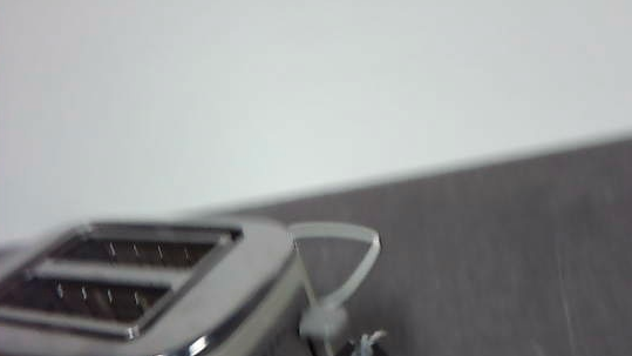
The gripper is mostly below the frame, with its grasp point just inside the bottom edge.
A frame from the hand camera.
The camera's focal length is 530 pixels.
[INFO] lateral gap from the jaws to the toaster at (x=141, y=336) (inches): left: 5
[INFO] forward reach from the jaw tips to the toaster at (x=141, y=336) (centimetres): 14
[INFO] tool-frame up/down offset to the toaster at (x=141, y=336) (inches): down: 3
